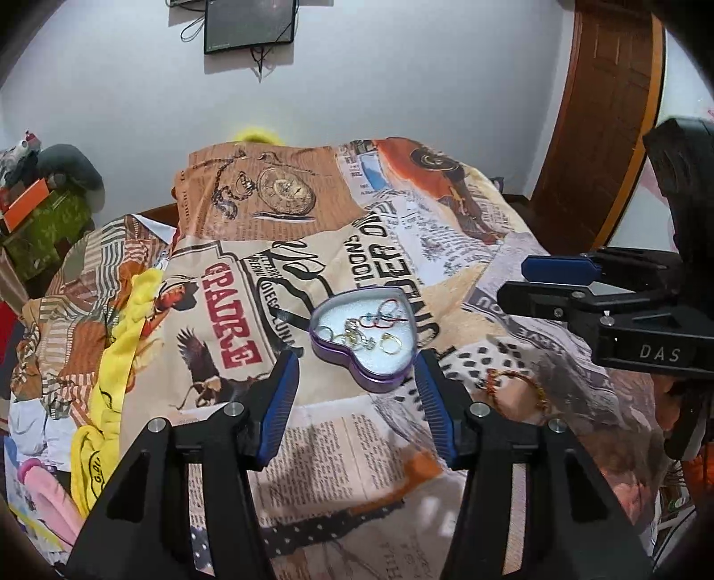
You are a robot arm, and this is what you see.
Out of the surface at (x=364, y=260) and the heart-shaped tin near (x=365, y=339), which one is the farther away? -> The surface at (x=364, y=260)
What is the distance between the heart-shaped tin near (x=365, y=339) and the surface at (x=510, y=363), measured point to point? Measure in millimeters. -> 138mm
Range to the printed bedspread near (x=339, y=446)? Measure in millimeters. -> 188mm
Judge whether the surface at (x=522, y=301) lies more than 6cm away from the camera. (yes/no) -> Yes
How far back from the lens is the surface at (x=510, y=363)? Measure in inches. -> 8.5in
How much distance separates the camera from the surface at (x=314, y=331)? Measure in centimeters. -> 24.2cm
